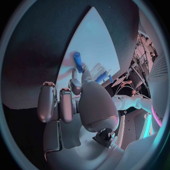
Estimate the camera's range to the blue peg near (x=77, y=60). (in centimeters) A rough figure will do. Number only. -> 10
